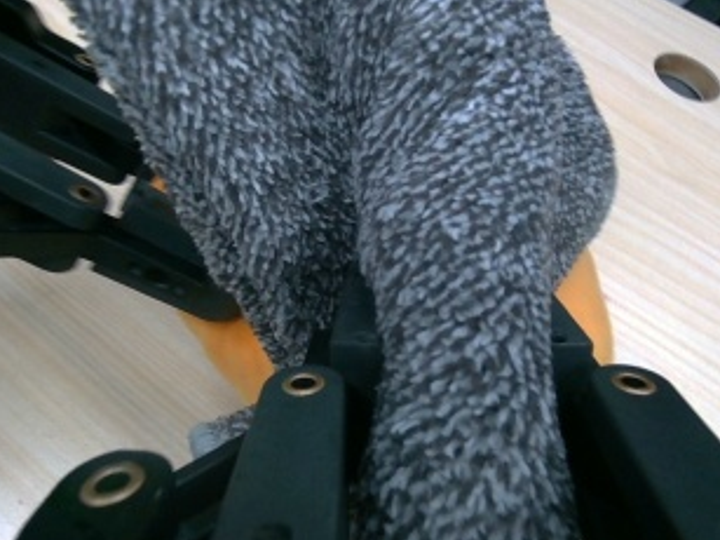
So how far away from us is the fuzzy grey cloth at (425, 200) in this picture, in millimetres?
76
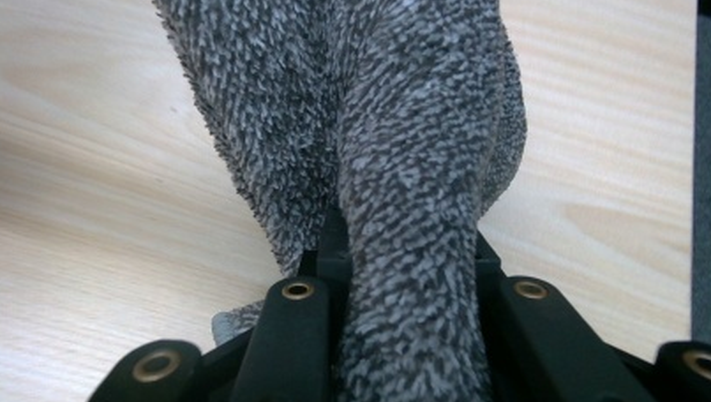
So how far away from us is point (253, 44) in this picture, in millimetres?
89
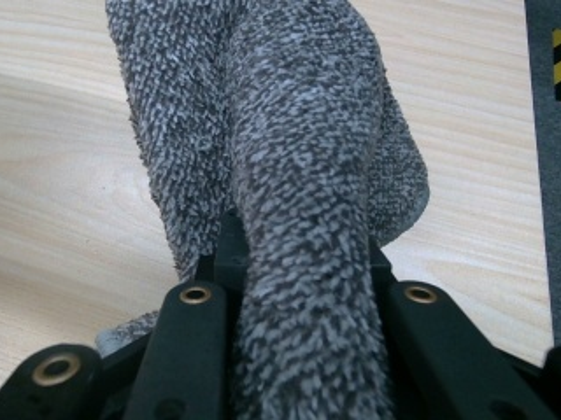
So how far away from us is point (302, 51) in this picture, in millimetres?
93
